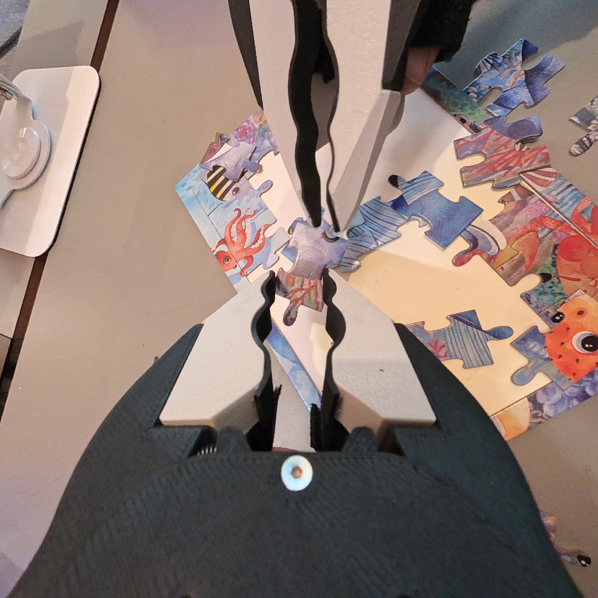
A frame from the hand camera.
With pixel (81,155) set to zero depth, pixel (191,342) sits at -7.6 in.
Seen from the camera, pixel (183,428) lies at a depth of 2.4 in.
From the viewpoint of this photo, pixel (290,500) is 1.8 in away.
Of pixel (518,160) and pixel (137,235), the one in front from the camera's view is pixel (518,160).
